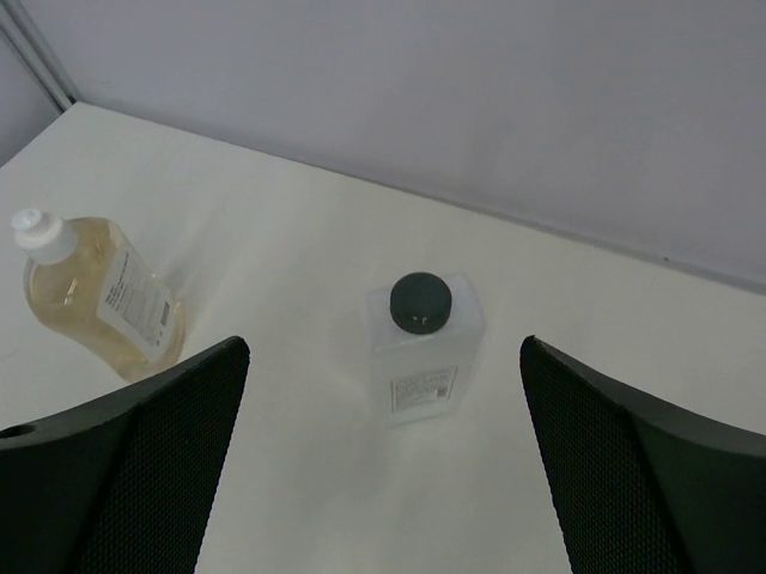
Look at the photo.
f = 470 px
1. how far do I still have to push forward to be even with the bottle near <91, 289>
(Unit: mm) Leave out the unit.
126
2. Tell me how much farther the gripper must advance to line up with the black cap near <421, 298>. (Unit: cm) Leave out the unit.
8.4
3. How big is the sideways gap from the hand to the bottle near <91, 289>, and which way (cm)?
left: 20.9
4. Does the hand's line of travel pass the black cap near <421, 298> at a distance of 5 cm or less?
no
